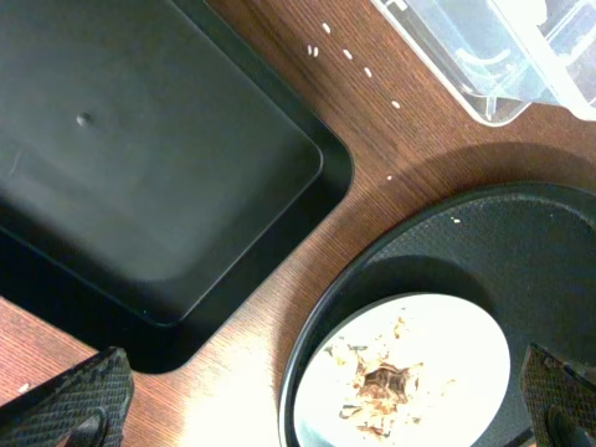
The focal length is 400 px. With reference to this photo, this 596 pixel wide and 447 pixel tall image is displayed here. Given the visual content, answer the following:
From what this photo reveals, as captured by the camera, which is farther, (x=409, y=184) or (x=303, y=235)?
(x=409, y=184)

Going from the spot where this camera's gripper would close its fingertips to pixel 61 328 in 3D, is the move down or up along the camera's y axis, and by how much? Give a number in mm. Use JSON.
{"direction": "down", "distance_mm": 25}

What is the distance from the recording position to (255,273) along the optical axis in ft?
0.878

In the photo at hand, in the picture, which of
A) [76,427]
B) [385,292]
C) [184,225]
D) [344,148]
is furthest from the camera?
[385,292]

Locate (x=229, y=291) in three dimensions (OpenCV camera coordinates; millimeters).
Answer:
(-45, 45, 274)

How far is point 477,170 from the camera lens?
0.294 meters

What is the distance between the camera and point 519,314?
340 millimetres

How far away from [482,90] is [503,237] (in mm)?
120

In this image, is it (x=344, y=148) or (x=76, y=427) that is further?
(x=344, y=148)

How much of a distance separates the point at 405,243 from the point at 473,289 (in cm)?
8.0

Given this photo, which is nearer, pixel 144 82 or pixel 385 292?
pixel 144 82

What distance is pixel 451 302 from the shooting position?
0.308 meters

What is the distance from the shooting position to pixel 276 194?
0.273m

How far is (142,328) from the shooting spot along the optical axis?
278 millimetres

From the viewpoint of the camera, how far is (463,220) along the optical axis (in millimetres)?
301

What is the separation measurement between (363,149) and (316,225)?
0.225 ft

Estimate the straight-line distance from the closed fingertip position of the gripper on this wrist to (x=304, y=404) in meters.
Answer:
0.237

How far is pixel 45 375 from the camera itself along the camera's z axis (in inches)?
11.41

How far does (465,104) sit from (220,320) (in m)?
0.219

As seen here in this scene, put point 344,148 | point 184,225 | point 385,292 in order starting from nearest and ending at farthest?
point 344,148 < point 184,225 < point 385,292

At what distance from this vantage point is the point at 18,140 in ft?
0.788

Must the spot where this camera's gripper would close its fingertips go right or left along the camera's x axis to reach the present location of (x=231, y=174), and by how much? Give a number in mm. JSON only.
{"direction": "left", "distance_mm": 49}

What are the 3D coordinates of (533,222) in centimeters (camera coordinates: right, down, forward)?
(19.1, -0.1, 31.2)

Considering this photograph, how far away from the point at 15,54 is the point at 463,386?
0.396 metres

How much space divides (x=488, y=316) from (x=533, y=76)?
19.6 cm

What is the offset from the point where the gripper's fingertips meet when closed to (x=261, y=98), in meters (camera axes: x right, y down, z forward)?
(-0.029, -0.111, 0.157)

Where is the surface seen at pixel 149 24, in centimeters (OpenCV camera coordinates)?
(-8.2, -11.2, 23.1)
